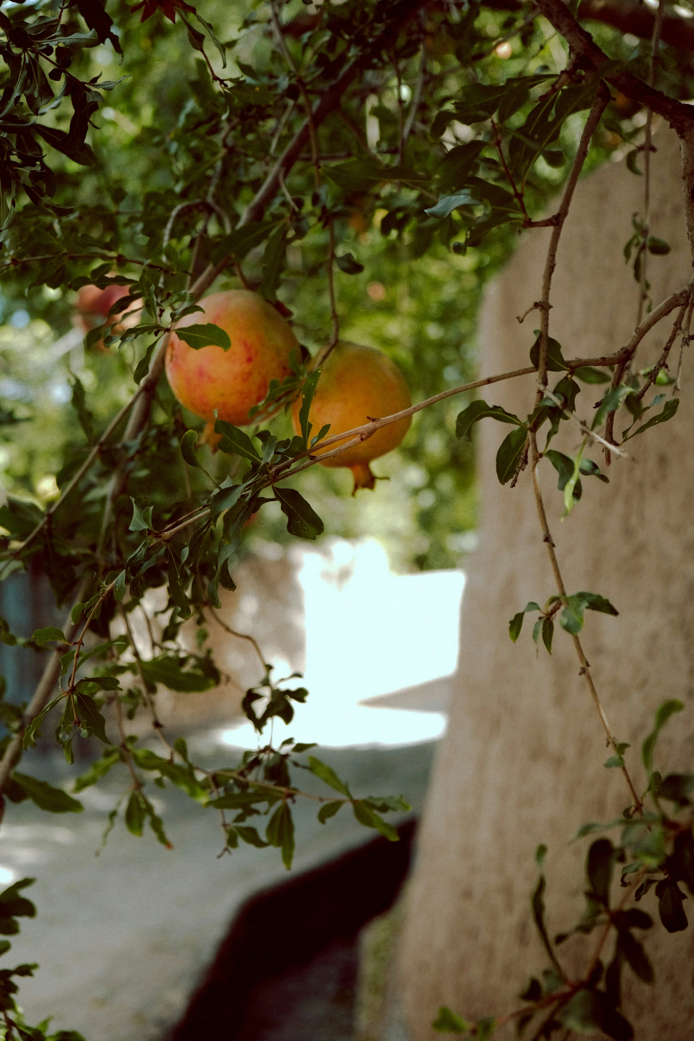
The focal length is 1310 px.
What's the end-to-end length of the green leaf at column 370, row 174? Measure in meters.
It comes to about 0.064 m.
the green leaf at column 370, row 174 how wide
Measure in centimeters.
Probably around 2.2 cm.
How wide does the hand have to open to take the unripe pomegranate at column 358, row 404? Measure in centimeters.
Approximately 7.5 cm.
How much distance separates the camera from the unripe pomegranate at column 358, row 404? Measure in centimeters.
82.4 cm.
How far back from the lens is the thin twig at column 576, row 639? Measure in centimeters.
Depth: 68.6 cm.
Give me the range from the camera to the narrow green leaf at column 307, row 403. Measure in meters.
I'd estimate 0.727 m.
